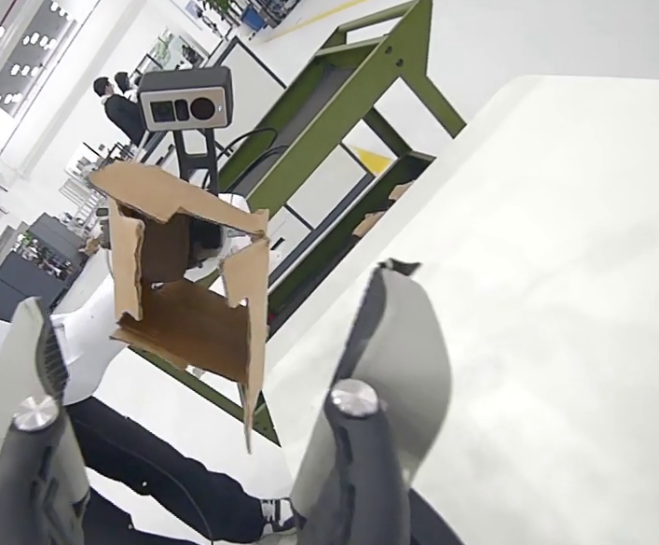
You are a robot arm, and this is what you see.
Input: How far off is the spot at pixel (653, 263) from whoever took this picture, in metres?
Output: 0.438 metres
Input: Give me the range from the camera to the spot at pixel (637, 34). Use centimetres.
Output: 168.2 centimetres
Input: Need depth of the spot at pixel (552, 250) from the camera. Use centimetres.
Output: 51.7 centimetres
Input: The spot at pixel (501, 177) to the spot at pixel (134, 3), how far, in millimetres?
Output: 6602 millimetres
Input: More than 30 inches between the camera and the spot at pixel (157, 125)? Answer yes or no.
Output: no
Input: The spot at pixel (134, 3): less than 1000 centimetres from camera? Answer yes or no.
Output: yes
